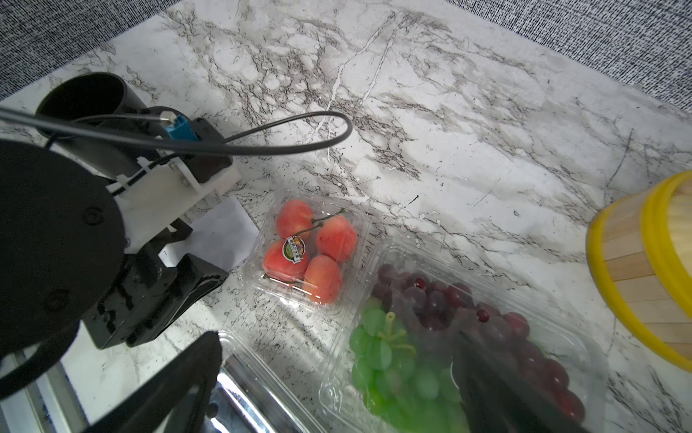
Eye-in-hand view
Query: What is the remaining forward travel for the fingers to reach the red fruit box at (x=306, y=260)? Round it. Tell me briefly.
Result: 12 cm from the fingertips.
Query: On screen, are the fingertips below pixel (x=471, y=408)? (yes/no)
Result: No.
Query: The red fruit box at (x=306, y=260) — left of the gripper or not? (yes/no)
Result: Yes.
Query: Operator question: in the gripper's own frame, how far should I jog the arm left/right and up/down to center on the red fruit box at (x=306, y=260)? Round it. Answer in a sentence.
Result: It's 3 cm to the left and 6 cm down in the gripper's frame.
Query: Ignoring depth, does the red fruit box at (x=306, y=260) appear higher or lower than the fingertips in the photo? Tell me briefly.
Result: In the photo, the red fruit box at (x=306, y=260) appears higher than the fingertips.
